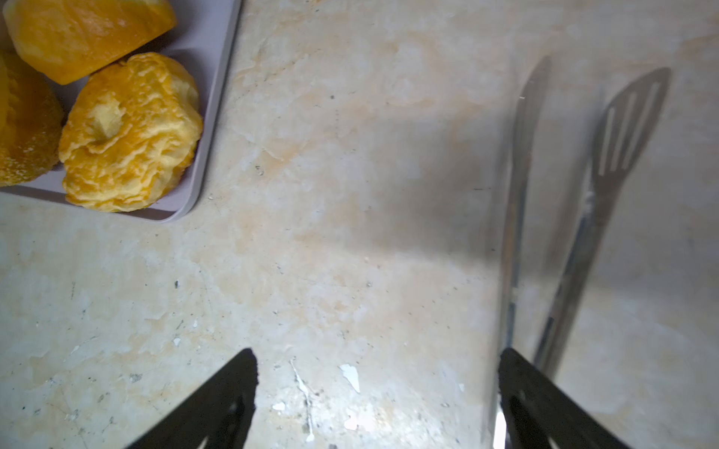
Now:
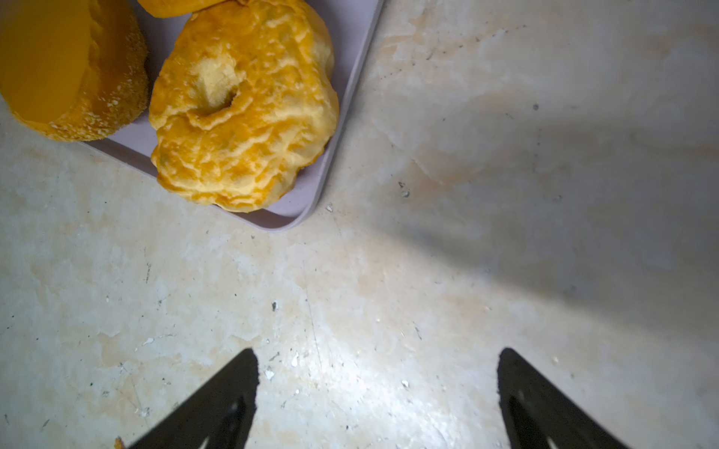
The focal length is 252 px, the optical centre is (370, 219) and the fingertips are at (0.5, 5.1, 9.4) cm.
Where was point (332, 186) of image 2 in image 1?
[210, 181]
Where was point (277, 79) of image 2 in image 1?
[147, 108]
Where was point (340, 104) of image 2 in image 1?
[203, 119]
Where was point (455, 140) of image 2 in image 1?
[288, 129]
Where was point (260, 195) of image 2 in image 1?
[146, 192]
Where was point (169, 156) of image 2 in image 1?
[74, 178]
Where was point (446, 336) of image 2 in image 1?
[299, 266]
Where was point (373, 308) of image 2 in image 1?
[248, 261]
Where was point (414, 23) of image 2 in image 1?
[254, 60]
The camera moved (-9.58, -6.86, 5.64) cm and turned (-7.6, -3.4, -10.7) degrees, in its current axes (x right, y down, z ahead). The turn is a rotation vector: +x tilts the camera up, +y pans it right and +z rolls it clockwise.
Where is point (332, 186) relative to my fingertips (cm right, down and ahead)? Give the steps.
In image 1: (210, 181)
Lens distortion: small
Corrected for the turn = (210, 181) rotated by (7.6, 3.4, 10.7) degrees = (238, 120)
Shift in x = 238 - 332 = -94 px
Pixels from centre = 238 - 370 = -132 px
Depth = (focal length * move right - pixels from centre * move ahead) / shift = (252 * (-9.58) - (-132) * 5.64) / (-94) = (-2414.16 - (-744.48)) / (-94) = -1669.68 / (-94) = 17.8 cm
Right of the camera ~ -2.7 cm
Down from the camera ~ -2.1 cm
Offset = (right, down, depth) - fingertips = (-2.7, -2.1, 17.8) - (0.5, 5.1, 9.4) = (-3.2, -7.2, 8.4) cm
Between the fingers? no
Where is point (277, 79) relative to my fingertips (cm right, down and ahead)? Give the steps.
In image 1: (147, 108)
Lens distortion: small
Corrected for the turn = (147, 108) rotated by (7.6, 3.4, 10.7) degrees = (184, 31)
Shift in x = 184 - 277 = -93 px
Pixels from centre = 184 - 370 = -186 px
Depth = (focal length * move right - pixels from centre * move ahead) / shift = (252 * (-9.58) - (-186) * 5.64) / (-93) = (-2414.16 - (-1049.04)) / (-93) = -1365.12 / (-93) = 14.7 cm
Right of the camera ~ -5.4 cm
Down from the camera ~ -7.7 cm
Offset = (right, down, depth) - fingertips = (-5.4, -7.7, 14.7) - (0.5, 5.1, 9.4) = (-5.9, -12.8, 5.3) cm
Between the fingers? no
